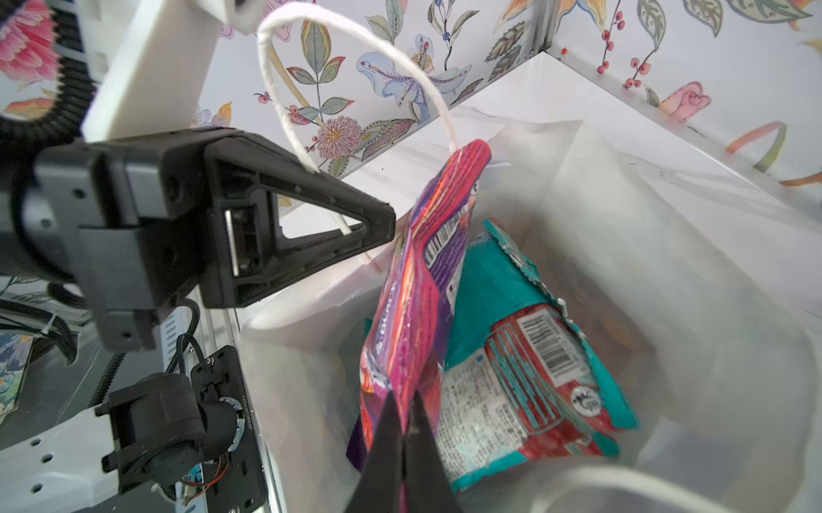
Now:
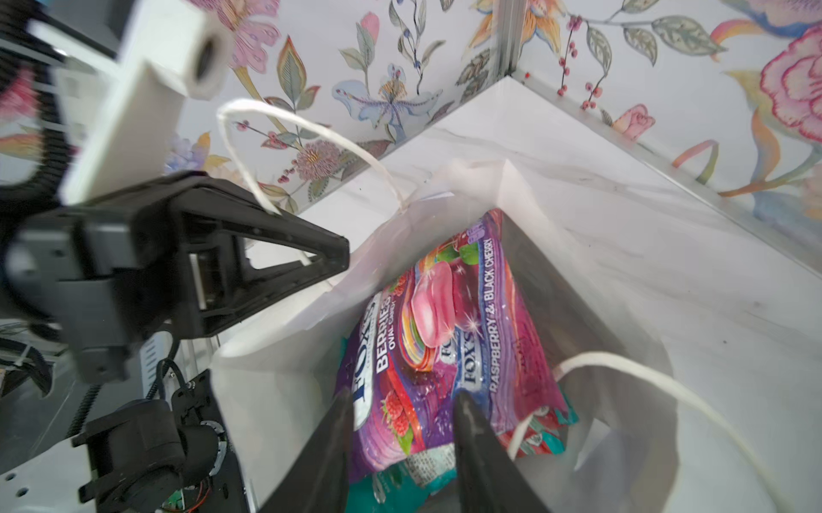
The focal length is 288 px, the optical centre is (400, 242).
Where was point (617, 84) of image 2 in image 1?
[670, 59]
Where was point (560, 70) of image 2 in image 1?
[602, 44]
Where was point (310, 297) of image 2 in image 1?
[346, 270]
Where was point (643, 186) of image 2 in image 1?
[693, 172]
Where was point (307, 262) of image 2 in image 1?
[347, 231]
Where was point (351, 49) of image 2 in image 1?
[378, 17]
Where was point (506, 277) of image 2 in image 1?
moved
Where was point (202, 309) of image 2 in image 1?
[235, 275]
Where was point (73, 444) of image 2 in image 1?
[96, 413]
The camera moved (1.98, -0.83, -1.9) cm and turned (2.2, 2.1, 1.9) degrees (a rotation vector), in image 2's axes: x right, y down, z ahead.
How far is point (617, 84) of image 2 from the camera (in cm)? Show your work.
In image 1: (670, 59)
Lens distortion: small, but non-square pixels can throw off triangulation
Depth by eye ~ 46.9 cm
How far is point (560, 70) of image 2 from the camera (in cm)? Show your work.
In image 1: (602, 44)
Lens distortion: small, but non-square pixels can throw off triangulation
Depth by eye ~ 54.4 cm
